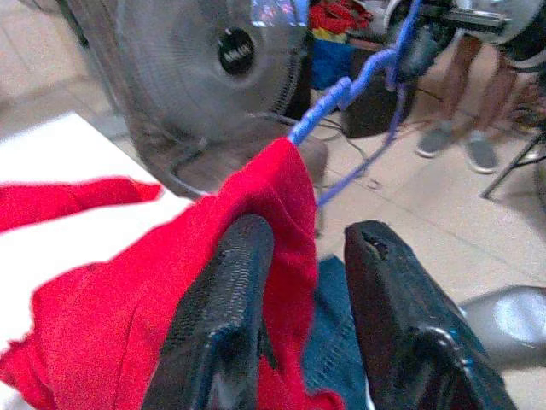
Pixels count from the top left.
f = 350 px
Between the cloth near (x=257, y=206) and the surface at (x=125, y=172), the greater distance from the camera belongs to the surface at (x=125, y=172).
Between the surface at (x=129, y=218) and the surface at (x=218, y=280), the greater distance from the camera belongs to the surface at (x=129, y=218).
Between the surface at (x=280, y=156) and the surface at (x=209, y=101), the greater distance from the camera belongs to the surface at (x=209, y=101).
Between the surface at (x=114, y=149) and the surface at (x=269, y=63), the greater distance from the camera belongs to the surface at (x=269, y=63).
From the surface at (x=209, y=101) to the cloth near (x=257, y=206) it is 79.4 centimeters.
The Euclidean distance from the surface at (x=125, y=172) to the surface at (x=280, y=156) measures 46.5 centimeters.
